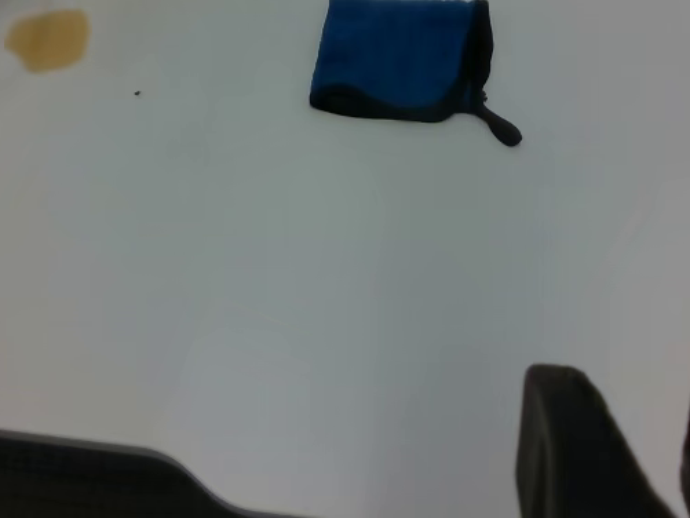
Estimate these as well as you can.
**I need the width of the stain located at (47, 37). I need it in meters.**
It's about 0.06 meters across.

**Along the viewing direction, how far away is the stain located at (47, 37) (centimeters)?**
Its depth is about 62 centimeters.

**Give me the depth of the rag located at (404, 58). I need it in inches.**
I'd say 24 inches.

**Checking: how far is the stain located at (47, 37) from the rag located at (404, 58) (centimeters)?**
Approximately 26 centimeters.

